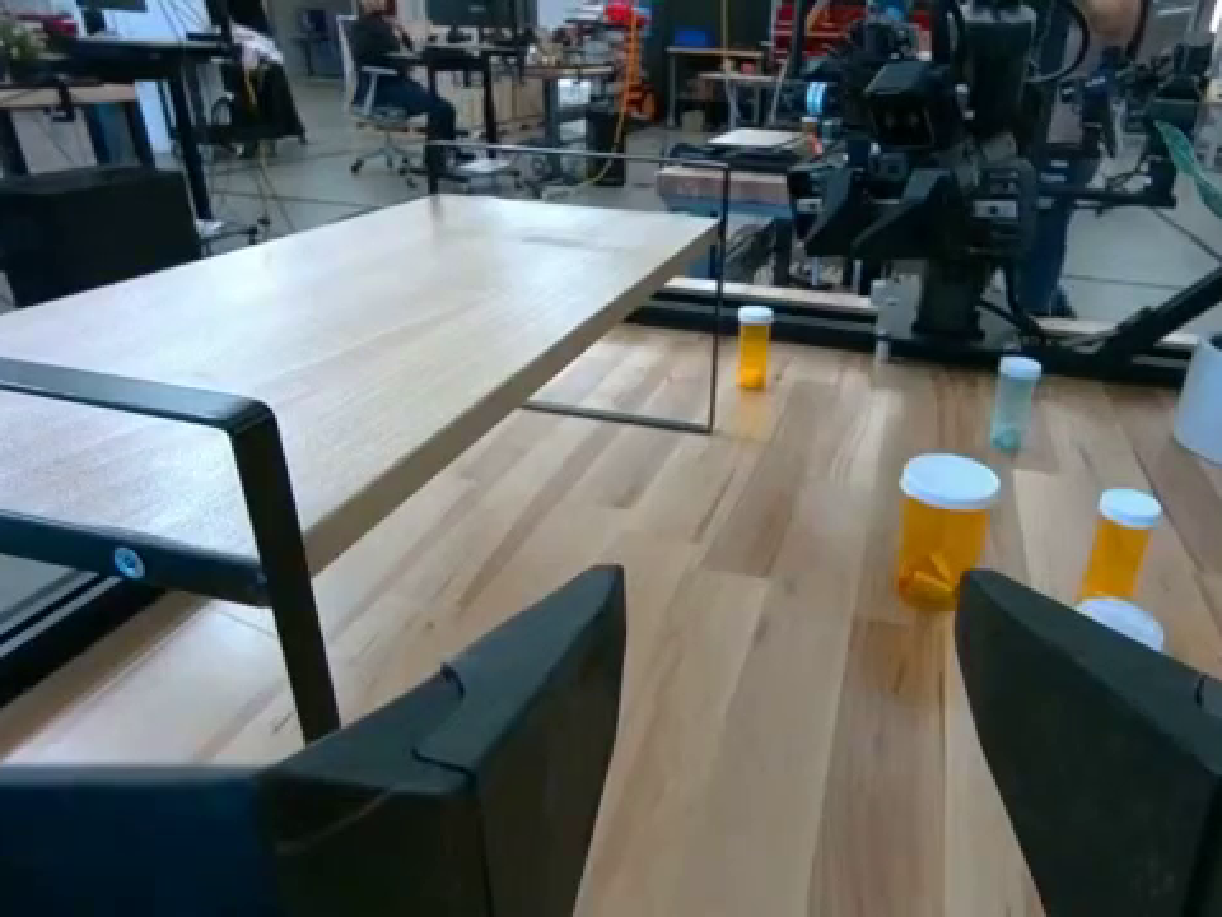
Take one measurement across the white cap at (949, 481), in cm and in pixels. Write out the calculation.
True size ≈ 4.4 cm
Edge pixels: (902, 475), (998, 488)
Size in pixels = sqrt((998 - 902)^2 + (488 - 475)^2) = 97 px
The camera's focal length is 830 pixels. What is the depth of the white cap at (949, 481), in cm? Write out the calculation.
Depth = focal length * true size / size in pixels = 830 * 4.4 / 97 = 37.6 cm
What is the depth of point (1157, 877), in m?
0.07
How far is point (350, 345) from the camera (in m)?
0.28
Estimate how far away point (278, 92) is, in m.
3.63
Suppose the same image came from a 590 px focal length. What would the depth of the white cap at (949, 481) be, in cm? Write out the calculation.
Depth = focal length * true size / size in pixels = 590 * 4.4 / 97 = 26.8 cm
